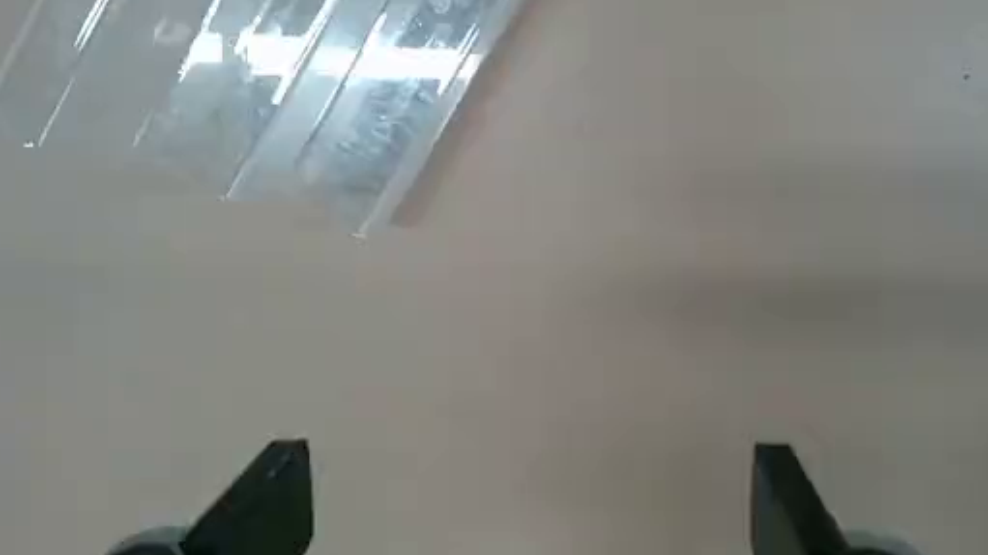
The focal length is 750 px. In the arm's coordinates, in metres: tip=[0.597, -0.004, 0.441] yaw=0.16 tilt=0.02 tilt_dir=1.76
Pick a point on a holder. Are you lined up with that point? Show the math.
Holder: pixel (271, 58)
Where the gripper would land: (575, 218)
Gap right in the picture ≈ -0.186 m
Gap up in the picture ≈ 0.114 m
Picture right, in the arm's axes = (cos(yaw), sin(yaw)) = (cos(0.16), sin(0.16)) = (0.987, 0.159)
Picture up, in the arm's axes = (-sin(yaw), cos(yaw)) = (-0.159, 0.987)
Move = gap right × picture right + gap up × picture up = -0.186 × (0.987, 0.159) + 0.114 × (-0.159, 0.987) = (-0.202, 0.083) m
New position = tip + move = (0.597, -0.004) + (-0.202, 0.083) = (0.395, 0.079) m
Distance to move = √((-0.202)² + 0.083²) = 0.218 m
Lined up (within 0.02 m)? 0.218 ≥ 0.02, so no
